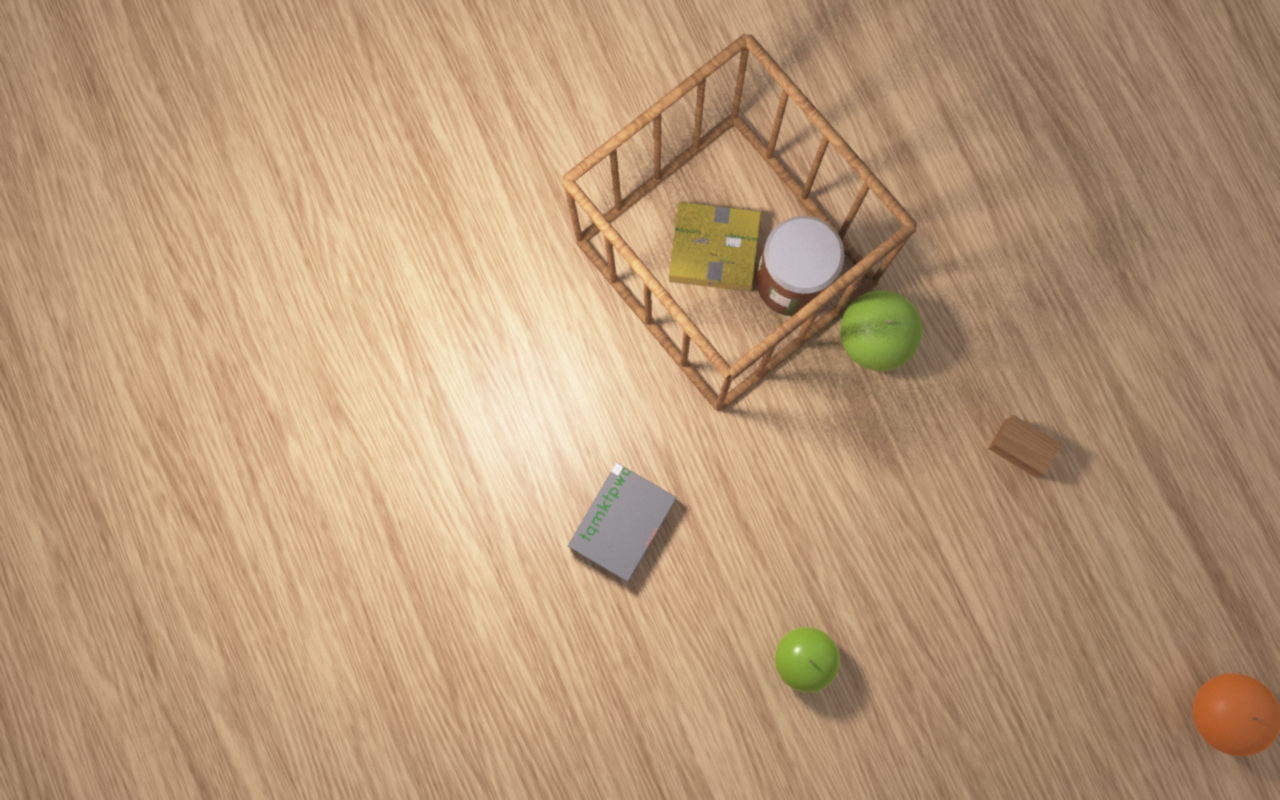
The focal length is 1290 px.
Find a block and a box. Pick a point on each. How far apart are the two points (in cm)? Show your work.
Block: at (1025, 446), depth ≈ 123.5 cm
Box: at (622, 522), depth ≈ 123.4 cm
Offset across the image ≈ 39.3 cm
Depth offset = 123.5 - 123.4 = 0.1 cm
Straight-line distance = sqrt(offset across the image^2 + depth offset^2) = sqrt(39.3^2 + 0.1^2) = 39.3 cm
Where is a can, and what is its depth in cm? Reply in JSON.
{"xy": [798, 263], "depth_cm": 118.5}
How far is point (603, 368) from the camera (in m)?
1.285
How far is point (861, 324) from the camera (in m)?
1.220
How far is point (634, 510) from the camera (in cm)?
123.5
